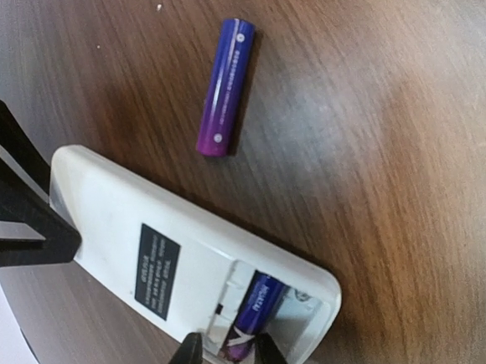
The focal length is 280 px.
Which direction, right or left, gets the dark label at (159,251) over to the purple battery at (237,35)?
Right

In image coordinates, must the purple battery at (237,35) move up or down to reach the dark label at (159,251)?
Down

